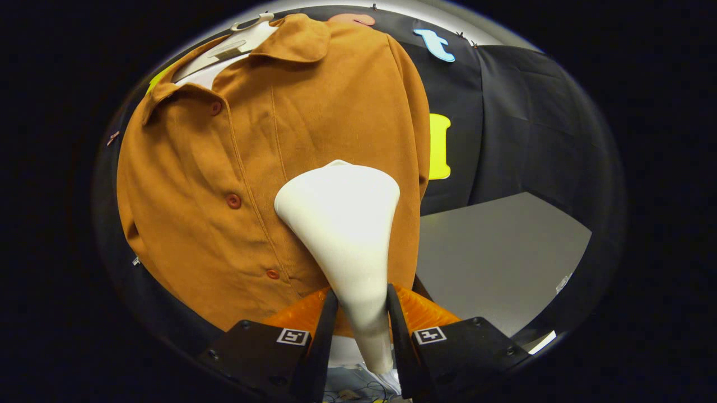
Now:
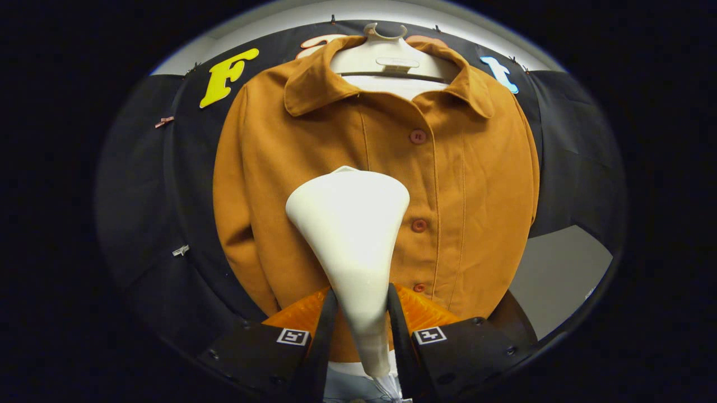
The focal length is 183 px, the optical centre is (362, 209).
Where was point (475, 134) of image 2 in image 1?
[294, 84]
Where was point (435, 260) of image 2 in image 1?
[268, 240]
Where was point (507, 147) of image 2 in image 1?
[356, 88]
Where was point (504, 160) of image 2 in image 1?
[349, 104]
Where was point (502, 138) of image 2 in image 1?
[345, 79]
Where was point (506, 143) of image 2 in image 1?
[354, 83]
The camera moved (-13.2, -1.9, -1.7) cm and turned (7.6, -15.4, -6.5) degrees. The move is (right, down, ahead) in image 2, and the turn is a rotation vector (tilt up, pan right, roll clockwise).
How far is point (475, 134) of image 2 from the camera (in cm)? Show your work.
Same point in image 1: (294, 84)
Lens distortion: too large to triangulate
Depth by eye ~ 15.3 cm
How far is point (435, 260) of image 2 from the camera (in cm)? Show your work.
Same point in image 1: (268, 240)
Lens distortion: too large to triangulate
Depth by eye ~ 18.8 cm
